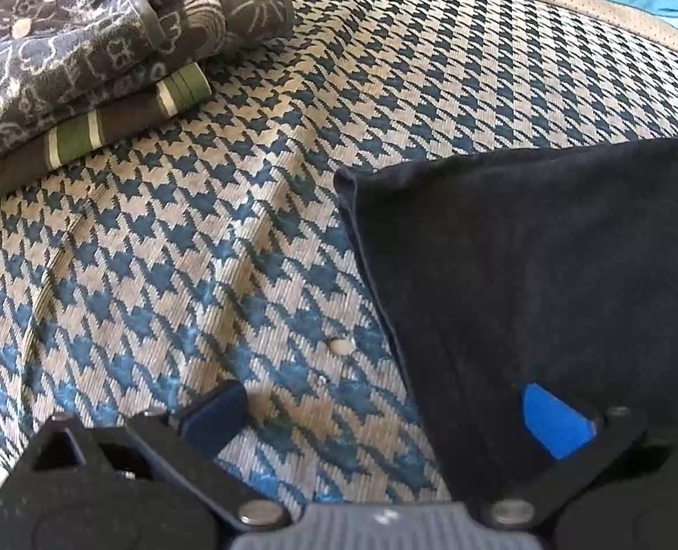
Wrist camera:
Measured from the camera, the point at (294, 436) is 0.142 m away.
Between the point at (255, 99) and the point at (280, 268), the nearer to the camera turns out to be the point at (280, 268).
Of the point at (262, 183) and the point at (452, 398), the one with the larger depth is the point at (262, 183).
